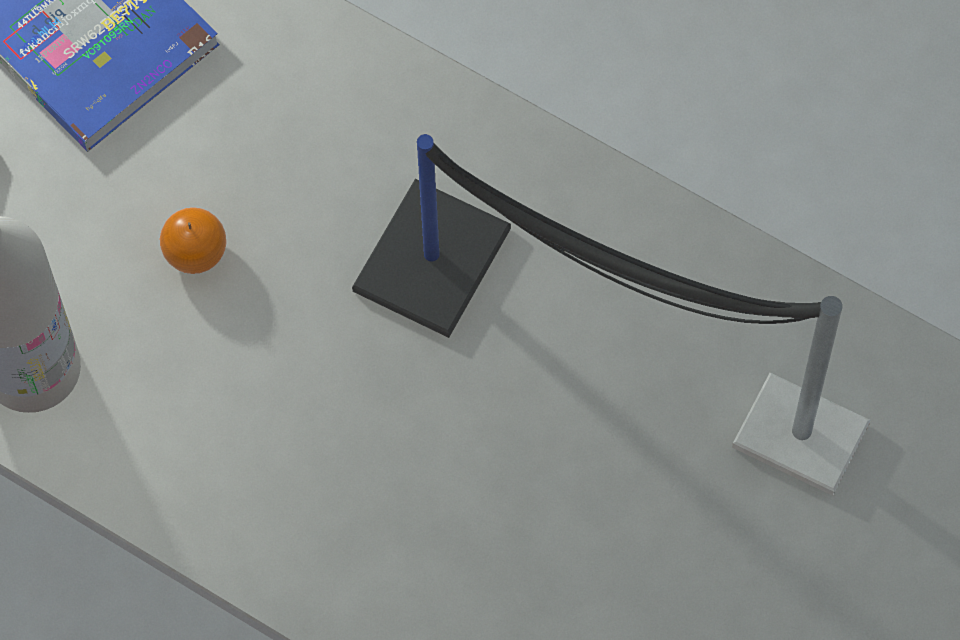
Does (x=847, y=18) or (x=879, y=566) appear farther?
(x=847, y=18)

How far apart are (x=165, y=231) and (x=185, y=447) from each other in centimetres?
19.6

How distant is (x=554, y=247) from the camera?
276.3 cm

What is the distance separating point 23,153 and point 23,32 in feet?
0.380

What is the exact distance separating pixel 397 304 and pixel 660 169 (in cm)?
82.4

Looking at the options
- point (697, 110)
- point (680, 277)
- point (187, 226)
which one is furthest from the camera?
point (697, 110)

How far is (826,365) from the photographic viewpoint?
8.822 feet

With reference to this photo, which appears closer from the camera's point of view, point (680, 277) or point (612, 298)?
point (680, 277)

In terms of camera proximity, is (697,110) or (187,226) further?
(697,110)

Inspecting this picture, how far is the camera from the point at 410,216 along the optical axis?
293.5 cm

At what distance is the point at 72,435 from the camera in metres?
2.873

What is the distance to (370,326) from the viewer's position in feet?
9.549

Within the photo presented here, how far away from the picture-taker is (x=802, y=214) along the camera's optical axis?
143.27 inches

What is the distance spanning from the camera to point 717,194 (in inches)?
143.68

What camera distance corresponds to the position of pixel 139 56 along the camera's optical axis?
299.1cm

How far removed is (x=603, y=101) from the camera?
3695 millimetres

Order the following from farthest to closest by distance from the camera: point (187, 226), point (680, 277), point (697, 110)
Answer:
1. point (697, 110)
2. point (187, 226)
3. point (680, 277)

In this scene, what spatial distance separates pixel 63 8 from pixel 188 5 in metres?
0.117

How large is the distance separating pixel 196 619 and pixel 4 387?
2.281 ft

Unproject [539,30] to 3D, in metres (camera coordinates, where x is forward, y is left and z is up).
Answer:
(3.731, -0.069, 0.334)

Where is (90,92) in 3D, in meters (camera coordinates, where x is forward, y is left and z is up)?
(2.977, 0.359, 0.210)

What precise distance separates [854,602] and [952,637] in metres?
0.089

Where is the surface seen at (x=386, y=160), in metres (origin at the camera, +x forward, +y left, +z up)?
(2.973, 0.086, 0.147)
